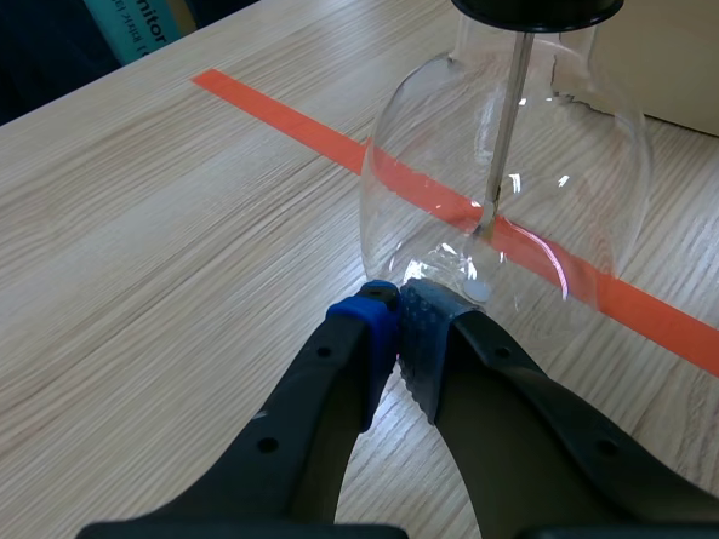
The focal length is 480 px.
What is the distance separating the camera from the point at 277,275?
0.716 ft

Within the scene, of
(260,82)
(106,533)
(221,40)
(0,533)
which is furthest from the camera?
(221,40)

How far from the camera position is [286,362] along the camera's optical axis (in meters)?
0.189

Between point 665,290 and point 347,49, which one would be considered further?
point 347,49

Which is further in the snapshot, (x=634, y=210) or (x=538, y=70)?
(x=634, y=210)

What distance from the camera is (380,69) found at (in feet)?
1.059

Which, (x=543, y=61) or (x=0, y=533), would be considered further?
(x=0, y=533)

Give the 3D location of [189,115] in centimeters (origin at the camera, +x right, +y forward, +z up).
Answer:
(-11.0, 31.1, 10.0)

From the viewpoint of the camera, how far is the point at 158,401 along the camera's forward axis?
0.184 m

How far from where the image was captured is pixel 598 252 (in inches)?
8.17

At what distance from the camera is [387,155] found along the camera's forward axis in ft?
0.494

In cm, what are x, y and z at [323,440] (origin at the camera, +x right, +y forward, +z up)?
(-0.6, 7.2, -2.6)

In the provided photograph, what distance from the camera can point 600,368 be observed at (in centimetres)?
17.4

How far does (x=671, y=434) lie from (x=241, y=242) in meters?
0.192

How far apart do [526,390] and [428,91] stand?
8.9 centimetres

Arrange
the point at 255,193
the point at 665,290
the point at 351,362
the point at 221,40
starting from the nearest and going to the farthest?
the point at 351,362, the point at 665,290, the point at 255,193, the point at 221,40

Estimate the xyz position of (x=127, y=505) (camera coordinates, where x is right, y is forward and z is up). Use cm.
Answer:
(-8.0, 16.1, -8.2)

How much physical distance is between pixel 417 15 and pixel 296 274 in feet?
0.850

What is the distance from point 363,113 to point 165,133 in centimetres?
12.4

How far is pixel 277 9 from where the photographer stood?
0.398 m

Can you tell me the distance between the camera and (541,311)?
0.624 feet

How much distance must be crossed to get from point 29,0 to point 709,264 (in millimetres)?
461

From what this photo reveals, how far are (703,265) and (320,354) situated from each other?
0.188 meters
